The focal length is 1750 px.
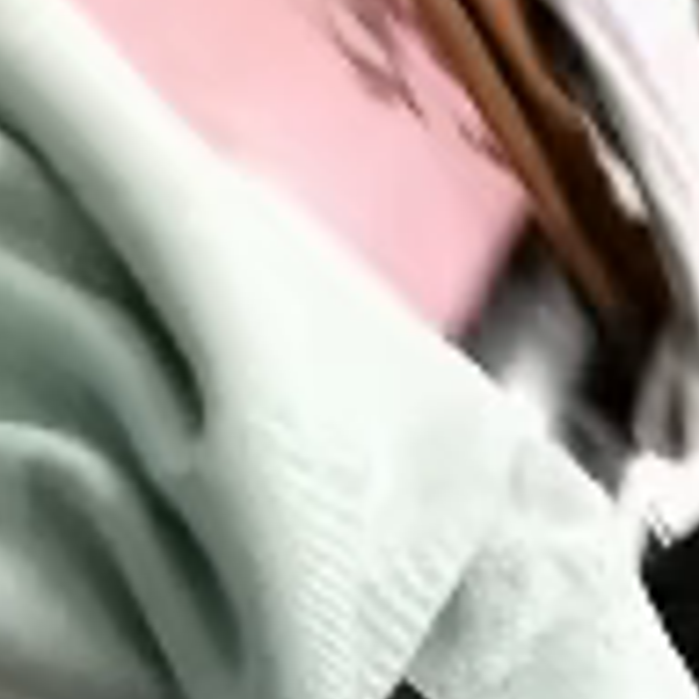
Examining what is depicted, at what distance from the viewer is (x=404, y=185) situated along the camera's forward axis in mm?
814

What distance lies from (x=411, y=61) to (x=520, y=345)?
0.15 meters

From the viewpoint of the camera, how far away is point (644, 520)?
2.905 ft

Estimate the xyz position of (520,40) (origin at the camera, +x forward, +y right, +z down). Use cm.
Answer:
(89.6, 8.6, -15.6)

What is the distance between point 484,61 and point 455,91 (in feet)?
0.09

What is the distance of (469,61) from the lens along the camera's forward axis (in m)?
0.88

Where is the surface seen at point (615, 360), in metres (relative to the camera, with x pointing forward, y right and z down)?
(0.932, 0.141, 0.006)

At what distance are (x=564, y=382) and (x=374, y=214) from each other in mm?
155

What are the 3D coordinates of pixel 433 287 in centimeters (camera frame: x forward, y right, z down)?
(81.9, 3.9, -2.9)

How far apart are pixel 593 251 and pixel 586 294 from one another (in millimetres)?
24

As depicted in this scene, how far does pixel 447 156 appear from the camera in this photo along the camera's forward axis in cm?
85.3

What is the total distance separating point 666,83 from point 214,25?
12.27 inches

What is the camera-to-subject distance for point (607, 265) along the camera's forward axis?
2.992 feet

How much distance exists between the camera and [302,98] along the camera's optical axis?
29.70 inches

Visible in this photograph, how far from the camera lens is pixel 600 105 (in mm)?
910

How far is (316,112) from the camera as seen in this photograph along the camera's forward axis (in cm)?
76.0

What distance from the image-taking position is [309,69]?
764 millimetres
